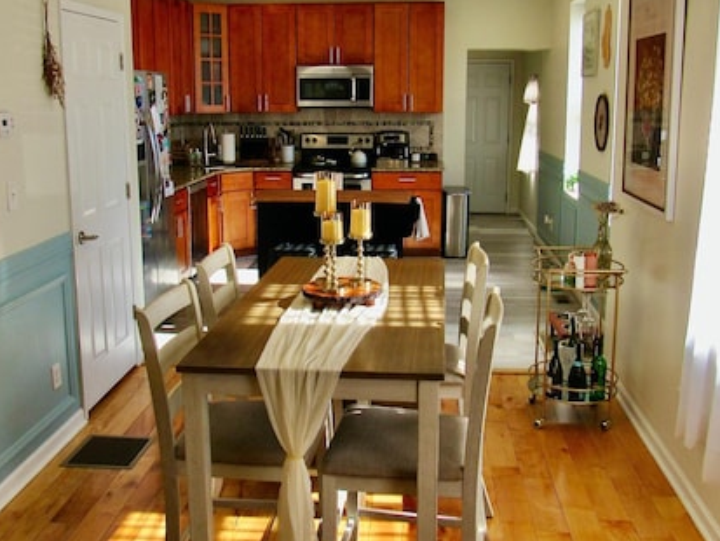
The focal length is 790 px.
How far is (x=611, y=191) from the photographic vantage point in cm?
444

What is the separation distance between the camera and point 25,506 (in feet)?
10.1

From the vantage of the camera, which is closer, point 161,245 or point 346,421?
point 346,421

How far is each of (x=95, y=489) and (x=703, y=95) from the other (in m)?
2.85

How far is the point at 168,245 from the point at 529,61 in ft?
18.0

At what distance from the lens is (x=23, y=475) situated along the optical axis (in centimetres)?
326

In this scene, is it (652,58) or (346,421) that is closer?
(346,421)

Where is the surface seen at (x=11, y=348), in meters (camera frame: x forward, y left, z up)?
(3.17, 1.41, -0.31)

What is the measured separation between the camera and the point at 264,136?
26.0 feet

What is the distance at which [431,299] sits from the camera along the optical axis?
9.46 ft

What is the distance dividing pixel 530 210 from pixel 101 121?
236 inches

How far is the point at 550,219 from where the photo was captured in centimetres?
756

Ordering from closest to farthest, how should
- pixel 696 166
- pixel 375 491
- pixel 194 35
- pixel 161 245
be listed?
pixel 375 491
pixel 696 166
pixel 161 245
pixel 194 35

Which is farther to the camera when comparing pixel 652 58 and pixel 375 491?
pixel 652 58

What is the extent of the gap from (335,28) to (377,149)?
1.24 m

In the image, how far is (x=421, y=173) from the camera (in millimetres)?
7291

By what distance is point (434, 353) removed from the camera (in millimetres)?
2276

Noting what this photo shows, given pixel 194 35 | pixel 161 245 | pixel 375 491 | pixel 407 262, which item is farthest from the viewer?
pixel 194 35

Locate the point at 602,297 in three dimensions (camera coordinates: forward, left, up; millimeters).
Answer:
(4979, -1516, -166)

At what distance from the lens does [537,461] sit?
137 inches

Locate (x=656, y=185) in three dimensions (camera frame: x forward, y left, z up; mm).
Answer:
(3435, -1286, 369)

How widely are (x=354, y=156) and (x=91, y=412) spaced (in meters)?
4.18

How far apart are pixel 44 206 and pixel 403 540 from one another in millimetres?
2049
